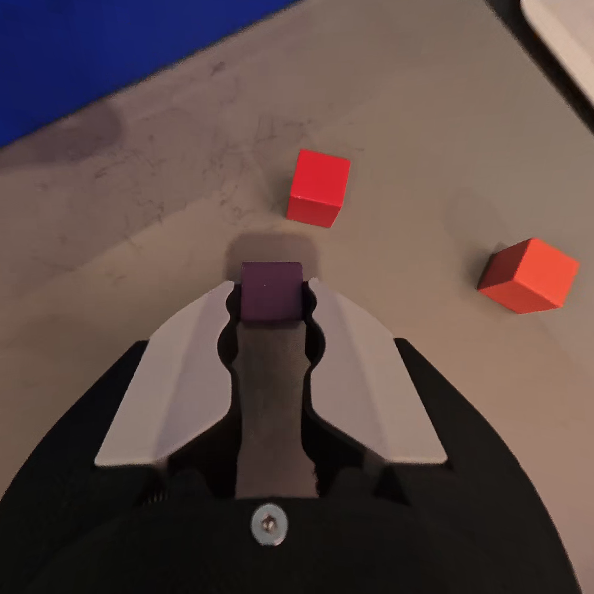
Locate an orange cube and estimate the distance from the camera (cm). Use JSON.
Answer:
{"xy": [529, 277], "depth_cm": 15.6}

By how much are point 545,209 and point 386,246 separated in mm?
96

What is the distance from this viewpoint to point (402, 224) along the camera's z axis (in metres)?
0.183

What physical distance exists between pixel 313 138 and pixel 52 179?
145 millimetres

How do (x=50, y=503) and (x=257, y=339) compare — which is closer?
(x=50, y=503)

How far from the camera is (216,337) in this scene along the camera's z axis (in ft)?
0.309

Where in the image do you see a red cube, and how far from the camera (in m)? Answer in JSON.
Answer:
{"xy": [318, 186], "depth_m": 0.152}

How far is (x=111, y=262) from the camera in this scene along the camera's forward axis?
0.160m

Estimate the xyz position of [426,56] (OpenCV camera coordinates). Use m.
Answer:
(0.078, -0.147, 0.204)

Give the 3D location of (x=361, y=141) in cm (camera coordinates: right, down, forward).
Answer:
(3.6, -9.0, 18.9)

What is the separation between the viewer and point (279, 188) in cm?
17.8

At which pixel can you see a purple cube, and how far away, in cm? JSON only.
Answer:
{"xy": [271, 300], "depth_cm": 12.5}

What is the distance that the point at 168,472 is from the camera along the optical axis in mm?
61

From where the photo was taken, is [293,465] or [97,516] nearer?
[97,516]

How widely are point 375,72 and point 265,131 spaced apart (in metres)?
0.078

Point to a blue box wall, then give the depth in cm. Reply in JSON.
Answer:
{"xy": [58, 23], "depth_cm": 12.8}

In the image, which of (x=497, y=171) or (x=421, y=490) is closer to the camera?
(x=421, y=490)

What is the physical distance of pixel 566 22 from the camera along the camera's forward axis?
0.704ft

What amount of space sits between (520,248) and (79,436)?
0.192m

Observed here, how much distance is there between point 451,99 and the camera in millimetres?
201

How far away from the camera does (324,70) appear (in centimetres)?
19.4
